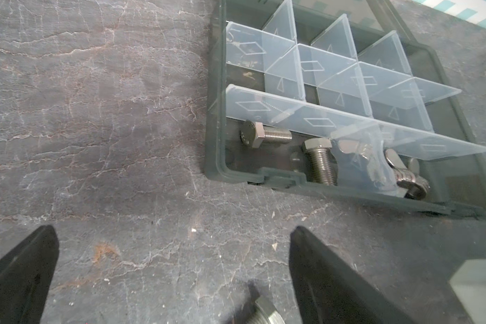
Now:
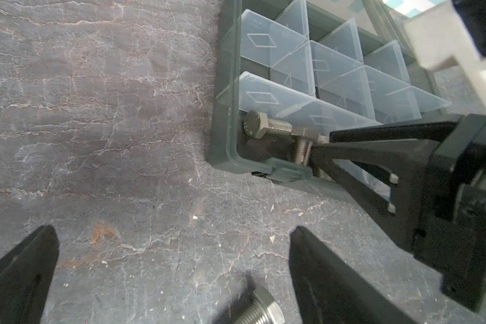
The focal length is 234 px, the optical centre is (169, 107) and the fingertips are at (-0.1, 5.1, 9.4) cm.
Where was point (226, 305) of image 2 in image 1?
[229, 316]
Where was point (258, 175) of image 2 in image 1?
[253, 184]
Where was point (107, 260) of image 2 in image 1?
[109, 278]
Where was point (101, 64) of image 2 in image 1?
[96, 88]
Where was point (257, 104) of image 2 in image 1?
[251, 112]
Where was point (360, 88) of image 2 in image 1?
[357, 85]
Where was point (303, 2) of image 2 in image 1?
[289, 6]
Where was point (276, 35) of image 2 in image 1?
[264, 42]
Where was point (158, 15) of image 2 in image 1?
[148, 34]
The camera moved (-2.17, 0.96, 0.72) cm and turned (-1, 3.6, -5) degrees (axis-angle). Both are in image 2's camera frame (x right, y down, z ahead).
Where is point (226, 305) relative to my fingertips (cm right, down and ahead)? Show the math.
Same point in image 1: (229, 316)
Lens distortion: small
With the camera's turn undone = (229, 316) rotated by (1, -3.6, 5) degrees = (195, 310)
Parallax in x = 195 − 226 = -31 px
Pixels from centre = 195 − 169 = 26 px
Depth = (focal length × move right − pixels from centre × move ahead) / parallax = (234 × (-2.17) − 26 × 0.72) / (-31) = (-507.78 − 18.72) / (-31) = -526.5 / (-31) = 17.0 cm
Right of the camera ≈ 4.1 cm
Down from the camera ≈ 13.5 cm
Offset = (right, down, depth) − fingertips = (4.1, 13.5, 17.0) − (-0.1, 5.1, 9.4) = (4.2, 8.4, 7.6) cm
Would the fingertips close on that exact spot? no
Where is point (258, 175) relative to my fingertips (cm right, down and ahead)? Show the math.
Same point in image 1: (253, 184)
Lens distortion: small
With the camera's turn undone = (253, 184) rotated by (1, -3.6, 5) degrees = (230, 184)
Parallax in x = 230 − 258 = -28 px
Pixels from centre = 230 − 169 = 61 px
Depth = (focal length × move right − pixels from centre × move ahead) / parallax = (234 × (-2.17) − 61 × 0.72) / (-28) = (-507.78 − 43.92) / (-28) = -551.7 / (-28) = 19.7 cm
Right of the camera ≈ 7.4 cm
Down from the camera ≈ 5.4 cm
Offset = (right, down, depth) − fingertips = (7.4, 5.4, 19.7) − (-0.1, 5.1, 9.4) = (7.5, 0.3, 10.3) cm
Would the fingertips close on that exact spot? no
